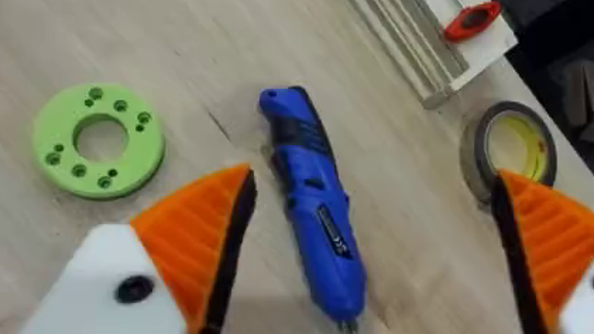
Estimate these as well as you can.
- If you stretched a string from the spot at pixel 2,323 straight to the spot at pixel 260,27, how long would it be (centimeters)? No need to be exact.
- ~31 cm
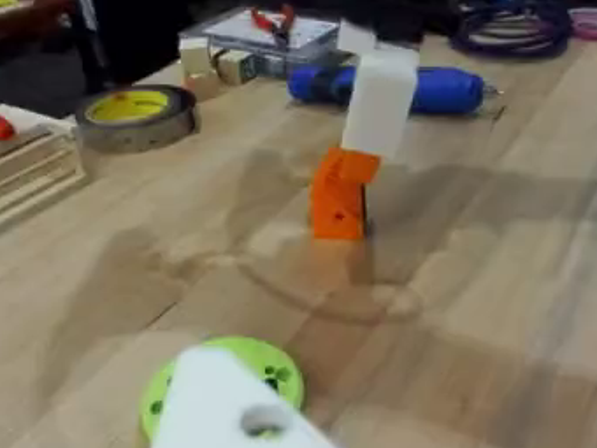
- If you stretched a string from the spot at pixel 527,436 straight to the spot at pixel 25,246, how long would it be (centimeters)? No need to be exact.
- ~40 cm
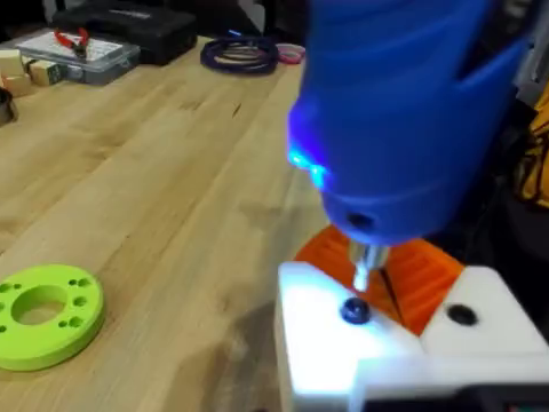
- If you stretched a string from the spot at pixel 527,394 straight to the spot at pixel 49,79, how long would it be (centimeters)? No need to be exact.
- ~73 cm
